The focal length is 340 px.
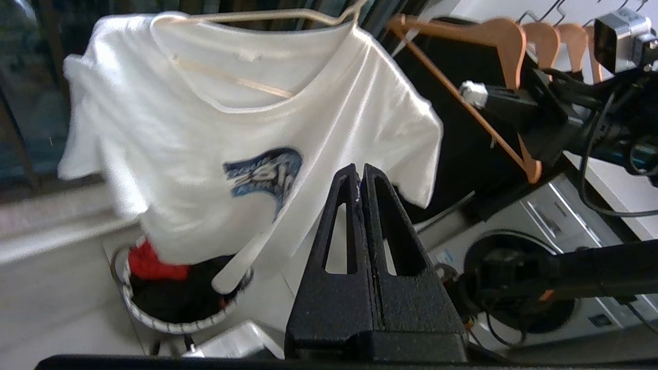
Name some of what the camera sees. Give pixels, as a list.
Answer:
- laundry basket (154, 321)
- black cloth (180, 298)
- red cloth (148, 262)

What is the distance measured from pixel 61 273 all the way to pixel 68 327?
0.676 ft

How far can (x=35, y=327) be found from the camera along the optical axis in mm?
1112

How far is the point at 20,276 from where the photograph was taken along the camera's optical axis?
117.7 centimetres

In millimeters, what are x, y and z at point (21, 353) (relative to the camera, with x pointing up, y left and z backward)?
(-541, 997, -1067)

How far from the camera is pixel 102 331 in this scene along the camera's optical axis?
3.838 ft

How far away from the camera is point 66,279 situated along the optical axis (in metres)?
1.219

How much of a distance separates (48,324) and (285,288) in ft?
2.733

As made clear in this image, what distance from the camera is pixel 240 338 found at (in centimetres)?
111.1

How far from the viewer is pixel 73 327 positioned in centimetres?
114.8

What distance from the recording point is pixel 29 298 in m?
1.150

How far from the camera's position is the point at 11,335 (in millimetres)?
1080

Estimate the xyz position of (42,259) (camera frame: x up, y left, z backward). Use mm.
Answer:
(-270, 1070, -1226)
